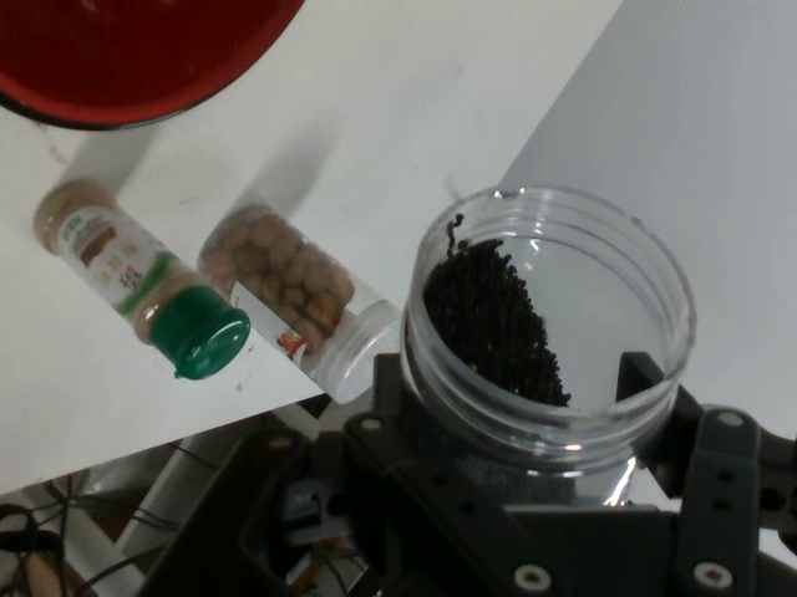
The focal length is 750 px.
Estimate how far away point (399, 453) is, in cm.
12.9
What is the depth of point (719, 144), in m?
0.956
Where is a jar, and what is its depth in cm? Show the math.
Position in the image: (176, 314)
Opposite edges: (53, 192), (228, 361)
Size in pixels = √((228 - 53)² + (361 - 192)²) = 243 px
Physical size ≈ 10.7 cm
Distance = focal length × physical size / size in pixels = 750 × 10.7 / 243 = 33.0 cm
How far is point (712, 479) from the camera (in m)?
0.118
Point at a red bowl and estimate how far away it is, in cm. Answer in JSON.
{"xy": [84, 62], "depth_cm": 24.6}
